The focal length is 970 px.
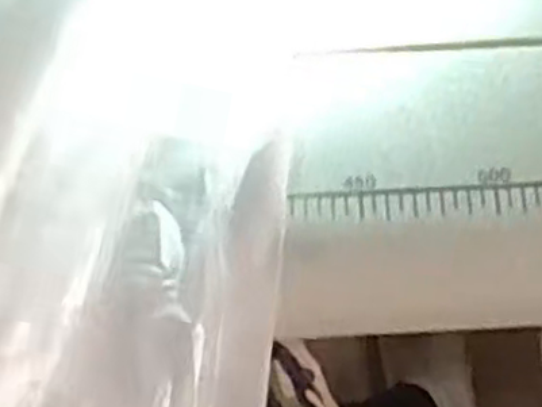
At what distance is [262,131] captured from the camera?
14.39 inches

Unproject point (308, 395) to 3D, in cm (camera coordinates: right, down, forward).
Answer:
(2.4, 12.2, 61.3)

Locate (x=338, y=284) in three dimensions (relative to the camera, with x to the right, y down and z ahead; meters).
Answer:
(0.025, 0.030, 0.354)

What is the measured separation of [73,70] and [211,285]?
8.8cm

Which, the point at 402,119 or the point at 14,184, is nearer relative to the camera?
the point at 14,184

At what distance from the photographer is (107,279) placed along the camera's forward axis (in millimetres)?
342

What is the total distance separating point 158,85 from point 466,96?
0.383ft

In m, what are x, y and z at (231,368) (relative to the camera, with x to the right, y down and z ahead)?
(-0.014, 0.058, 0.343)

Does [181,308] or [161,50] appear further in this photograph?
[161,50]

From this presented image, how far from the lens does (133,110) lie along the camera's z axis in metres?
0.355

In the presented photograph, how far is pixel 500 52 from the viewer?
38.2 cm

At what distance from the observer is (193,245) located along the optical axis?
0.346m

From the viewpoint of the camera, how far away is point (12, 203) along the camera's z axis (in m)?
0.326

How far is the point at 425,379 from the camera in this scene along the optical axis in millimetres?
847

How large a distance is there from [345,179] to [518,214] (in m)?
0.065

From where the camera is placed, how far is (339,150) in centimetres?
36.6

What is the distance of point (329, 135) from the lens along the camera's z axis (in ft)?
1.211

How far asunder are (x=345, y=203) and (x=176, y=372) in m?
0.086

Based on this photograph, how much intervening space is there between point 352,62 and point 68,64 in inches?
4.28

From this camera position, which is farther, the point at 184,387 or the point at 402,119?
the point at 402,119
